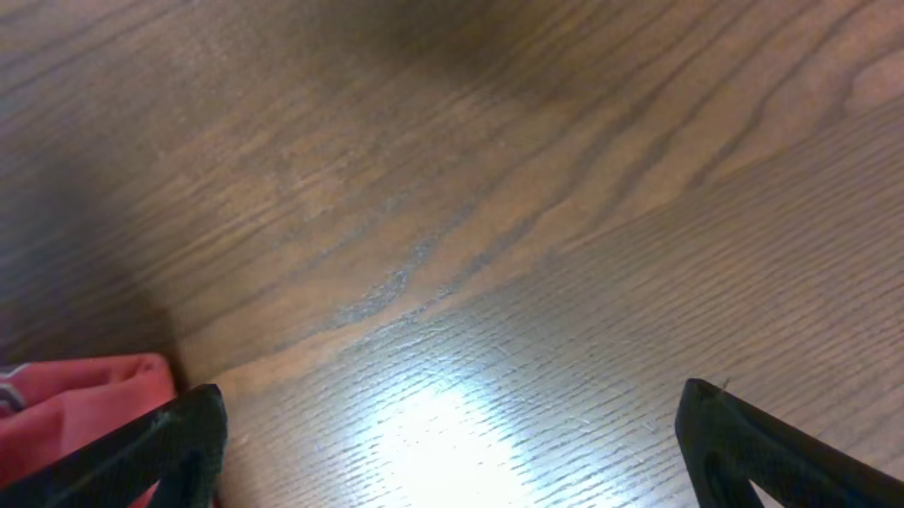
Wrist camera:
Q: How far should I advance the hand so its fingertips are level with the fabric at x=74, y=400?
A: Around 10.0 cm forward.
Q: How much left-right adjustment before the fingers are lined up with the fabric at x=74, y=400?
A: 18.5 cm left or so.
